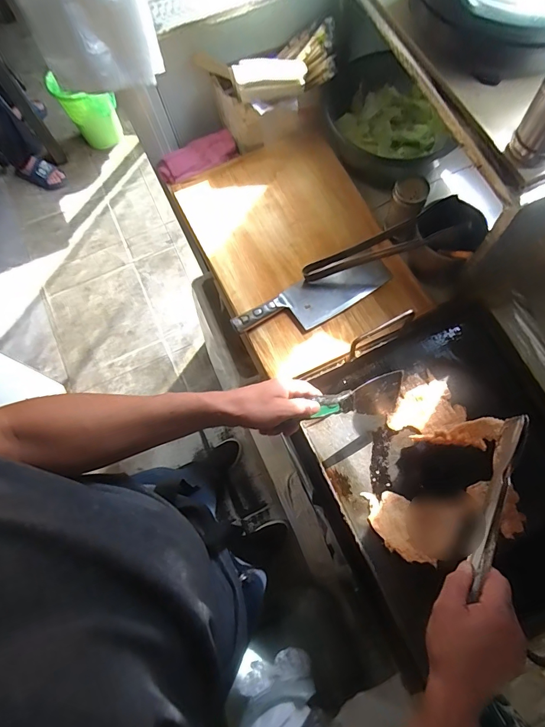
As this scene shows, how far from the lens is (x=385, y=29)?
2.303ft

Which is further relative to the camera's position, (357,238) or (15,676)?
(357,238)

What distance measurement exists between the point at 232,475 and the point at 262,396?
3.341ft

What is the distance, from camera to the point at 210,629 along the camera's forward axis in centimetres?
35.4

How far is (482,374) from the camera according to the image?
0.838 m

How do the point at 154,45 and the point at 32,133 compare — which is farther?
the point at 32,133

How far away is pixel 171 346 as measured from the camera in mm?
1637

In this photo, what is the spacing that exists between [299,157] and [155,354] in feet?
3.398

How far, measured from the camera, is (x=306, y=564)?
122.9 centimetres

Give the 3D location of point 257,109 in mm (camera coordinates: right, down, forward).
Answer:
(-23, -463, 773)

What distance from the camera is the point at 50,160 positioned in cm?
211.2

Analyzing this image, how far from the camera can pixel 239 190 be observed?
0.852 m

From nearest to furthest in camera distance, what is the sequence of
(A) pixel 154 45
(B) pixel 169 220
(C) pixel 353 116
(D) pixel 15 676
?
(D) pixel 15 676
(A) pixel 154 45
(C) pixel 353 116
(B) pixel 169 220

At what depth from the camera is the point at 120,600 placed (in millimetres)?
278

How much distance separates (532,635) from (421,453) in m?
0.317

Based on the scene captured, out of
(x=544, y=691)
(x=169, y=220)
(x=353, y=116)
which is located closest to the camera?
(x=544, y=691)

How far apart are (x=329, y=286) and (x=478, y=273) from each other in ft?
0.860

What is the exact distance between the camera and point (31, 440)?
15.68 inches

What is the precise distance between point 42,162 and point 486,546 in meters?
2.510

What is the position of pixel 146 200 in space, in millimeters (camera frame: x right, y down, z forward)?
(-582, -749, 1955)

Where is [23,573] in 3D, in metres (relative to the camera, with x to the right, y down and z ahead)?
(-0.149, 0.128, 0.227)

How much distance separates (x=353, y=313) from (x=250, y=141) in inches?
16.93

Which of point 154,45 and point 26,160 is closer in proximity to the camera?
point 154,45
